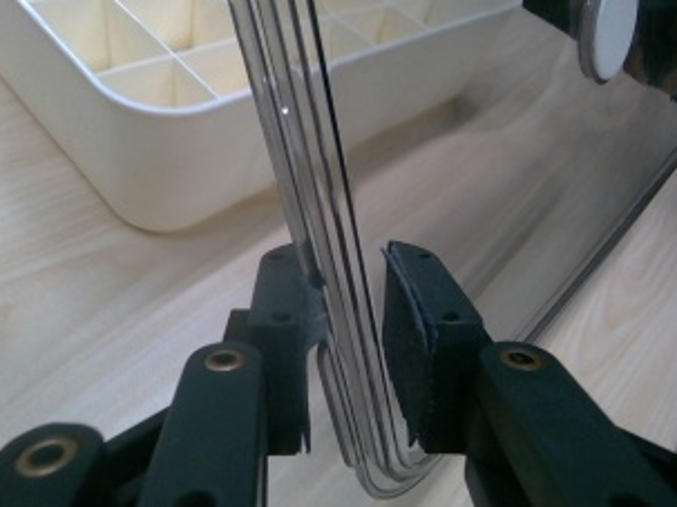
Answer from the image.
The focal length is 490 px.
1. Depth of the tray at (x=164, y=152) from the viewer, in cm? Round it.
17 centimetres
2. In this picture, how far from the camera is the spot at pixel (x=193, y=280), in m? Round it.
0.21 metres
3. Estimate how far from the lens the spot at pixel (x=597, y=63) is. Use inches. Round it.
12 inches
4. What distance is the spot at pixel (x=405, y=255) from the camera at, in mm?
100 millimetres
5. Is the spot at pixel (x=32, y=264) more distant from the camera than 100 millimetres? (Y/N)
Y
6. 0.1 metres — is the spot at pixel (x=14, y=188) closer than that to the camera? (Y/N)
N
